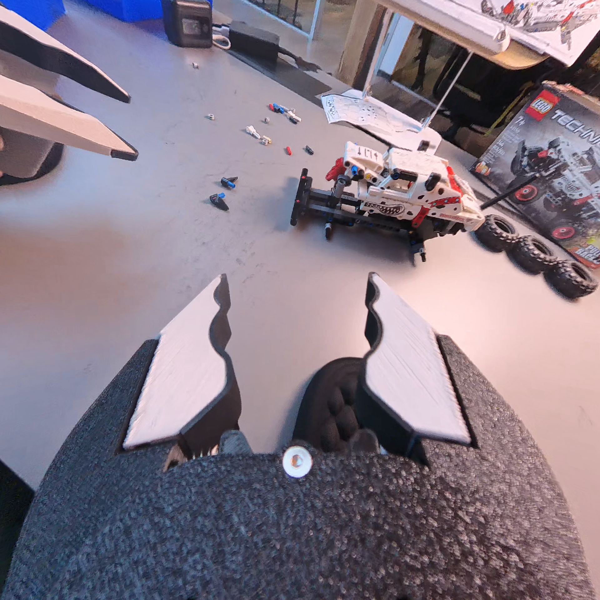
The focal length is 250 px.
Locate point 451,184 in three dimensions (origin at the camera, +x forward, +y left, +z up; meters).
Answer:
(0.255, -0.153, 0.117)

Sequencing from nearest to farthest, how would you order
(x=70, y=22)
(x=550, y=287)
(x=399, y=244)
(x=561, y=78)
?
(x=399, y=244) → (x=550, y=287) → (x=70, y=22) → (x=561, y=78)

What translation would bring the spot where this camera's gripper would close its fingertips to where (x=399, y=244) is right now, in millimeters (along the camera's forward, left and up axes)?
(160, -123, 54)

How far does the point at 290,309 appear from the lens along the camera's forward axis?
0.224 m

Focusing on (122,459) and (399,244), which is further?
(399,244)

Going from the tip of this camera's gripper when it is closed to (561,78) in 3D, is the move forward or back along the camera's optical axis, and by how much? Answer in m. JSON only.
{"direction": "forward", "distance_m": 1.186}

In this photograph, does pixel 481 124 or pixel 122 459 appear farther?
pixel 481 124

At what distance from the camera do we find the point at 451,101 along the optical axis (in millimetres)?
1815

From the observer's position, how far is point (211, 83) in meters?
0.411

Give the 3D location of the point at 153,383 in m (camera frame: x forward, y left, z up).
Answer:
(0.072, 0.042, -0.024)

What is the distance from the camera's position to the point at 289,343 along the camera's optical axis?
20.7 centimetres

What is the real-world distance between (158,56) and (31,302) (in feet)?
1.552

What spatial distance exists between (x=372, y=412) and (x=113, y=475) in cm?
6.2

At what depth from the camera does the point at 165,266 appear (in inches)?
8.48

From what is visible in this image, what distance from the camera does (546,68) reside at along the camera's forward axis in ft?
4.689

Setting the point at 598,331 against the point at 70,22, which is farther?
the point at 70,22

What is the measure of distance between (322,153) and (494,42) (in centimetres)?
26.9

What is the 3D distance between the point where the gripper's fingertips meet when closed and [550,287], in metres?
0.396

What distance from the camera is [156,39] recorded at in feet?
1.465

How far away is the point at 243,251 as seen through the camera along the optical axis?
0.246 metres

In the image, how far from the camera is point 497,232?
1.119 feet

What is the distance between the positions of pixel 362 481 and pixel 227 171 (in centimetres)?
33.4

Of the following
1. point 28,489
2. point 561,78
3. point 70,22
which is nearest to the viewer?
point 28,489

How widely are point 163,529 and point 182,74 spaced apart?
0.563 m

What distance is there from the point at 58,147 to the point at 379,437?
367 millimetres

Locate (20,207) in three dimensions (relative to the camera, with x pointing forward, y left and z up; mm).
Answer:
(209, 232, 76)

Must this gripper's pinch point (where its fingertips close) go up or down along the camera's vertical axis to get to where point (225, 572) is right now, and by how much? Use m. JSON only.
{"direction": "down", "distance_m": 0.056}
